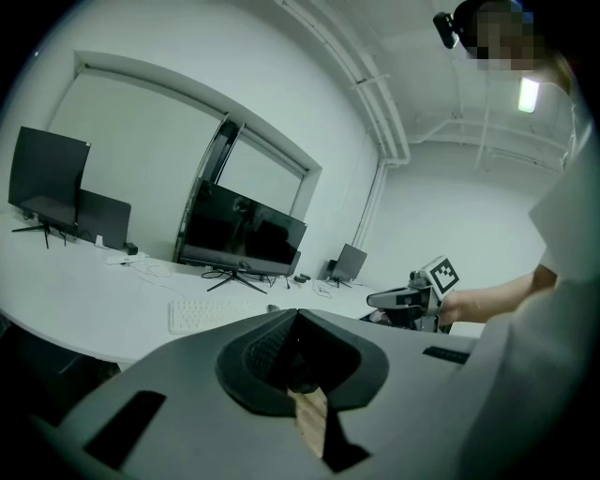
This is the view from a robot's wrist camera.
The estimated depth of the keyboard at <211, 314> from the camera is 16 in.
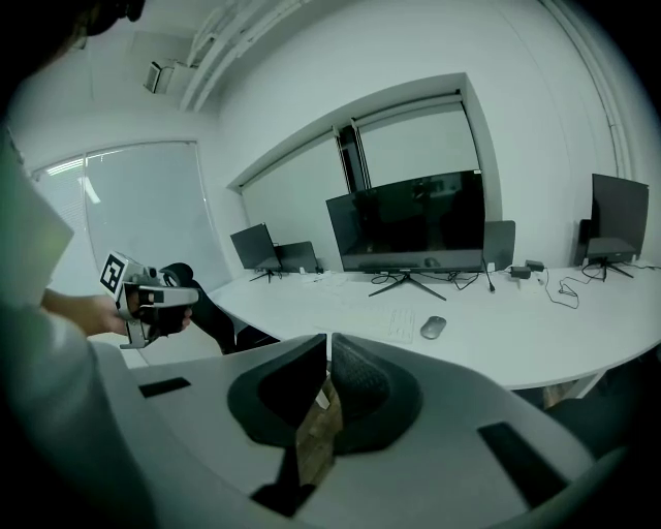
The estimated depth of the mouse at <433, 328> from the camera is 16 in.
